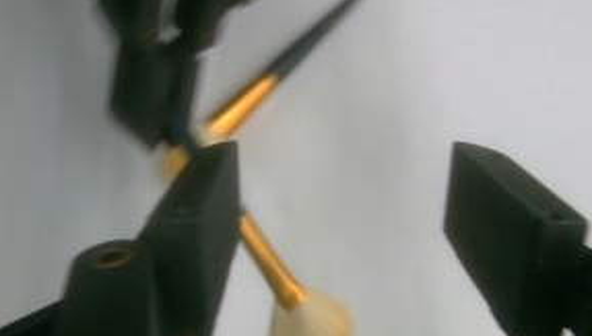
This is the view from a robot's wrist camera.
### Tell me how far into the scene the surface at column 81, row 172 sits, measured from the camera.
22.4 centimetres, roughly.

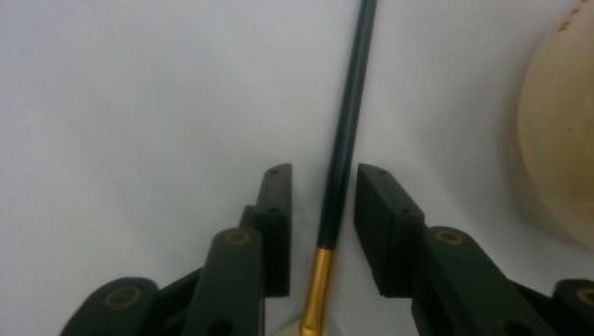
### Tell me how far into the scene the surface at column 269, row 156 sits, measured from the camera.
12.1 centimetres, roughly.

